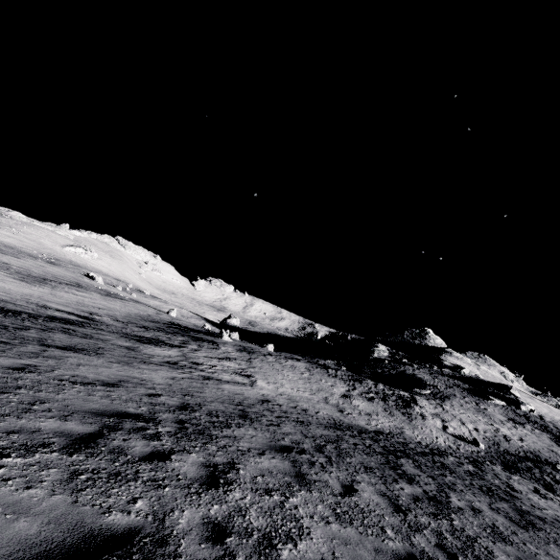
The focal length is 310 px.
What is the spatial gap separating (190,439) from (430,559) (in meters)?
4.67

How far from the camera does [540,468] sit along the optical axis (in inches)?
764

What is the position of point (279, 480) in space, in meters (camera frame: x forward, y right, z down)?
(5.72, -0.02, 3.87)

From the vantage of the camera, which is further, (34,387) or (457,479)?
(457,479)

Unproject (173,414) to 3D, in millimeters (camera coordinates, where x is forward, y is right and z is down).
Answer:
(7718, -2754, 3501)

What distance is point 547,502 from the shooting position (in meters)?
12.0

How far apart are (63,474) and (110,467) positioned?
64 cm

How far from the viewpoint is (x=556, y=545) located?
710 centimetres

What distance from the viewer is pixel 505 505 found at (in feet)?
29.9

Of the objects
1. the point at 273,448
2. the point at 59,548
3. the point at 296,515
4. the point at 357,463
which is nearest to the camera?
the point at 59,548

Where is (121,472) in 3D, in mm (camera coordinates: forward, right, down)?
(4245, -2267, 2764)

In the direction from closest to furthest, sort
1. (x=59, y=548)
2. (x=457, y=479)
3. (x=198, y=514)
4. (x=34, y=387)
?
(x=59, y=548)
(x=198, y=514)
(x=34, y=387)
(x=457, y=479)

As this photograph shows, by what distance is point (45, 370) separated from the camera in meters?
7.78

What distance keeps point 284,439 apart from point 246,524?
502 centimetres

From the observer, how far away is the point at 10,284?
74.0 ft

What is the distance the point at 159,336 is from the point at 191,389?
1350 centimetres

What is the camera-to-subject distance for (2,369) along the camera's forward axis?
6838 millimetres

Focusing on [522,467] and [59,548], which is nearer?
[59,548]

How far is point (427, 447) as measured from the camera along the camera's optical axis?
53.6ft

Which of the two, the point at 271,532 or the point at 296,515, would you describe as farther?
the point at 296,515

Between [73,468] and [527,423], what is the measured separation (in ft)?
145

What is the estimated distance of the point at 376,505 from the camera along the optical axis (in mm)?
6023

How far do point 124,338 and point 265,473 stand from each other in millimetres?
14877
